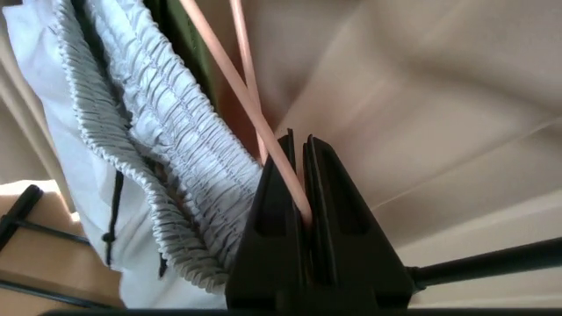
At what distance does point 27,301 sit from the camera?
77.5 cm

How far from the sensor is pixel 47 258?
82.6cm

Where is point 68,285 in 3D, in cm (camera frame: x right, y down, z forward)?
(-61.3, 36.9, 82.0)

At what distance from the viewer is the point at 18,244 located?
0.813 m

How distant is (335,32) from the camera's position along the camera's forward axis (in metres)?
0.300

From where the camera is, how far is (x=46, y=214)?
2.835ft

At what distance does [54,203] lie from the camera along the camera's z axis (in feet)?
2.901

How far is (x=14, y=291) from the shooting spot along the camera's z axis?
773mm

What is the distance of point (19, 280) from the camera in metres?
0.785

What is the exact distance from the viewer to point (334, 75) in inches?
13.78

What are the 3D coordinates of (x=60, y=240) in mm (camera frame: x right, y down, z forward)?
(-663, 248, 852)

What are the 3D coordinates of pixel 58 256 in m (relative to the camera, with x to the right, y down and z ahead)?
(-0.657, 0.291, 0.838)
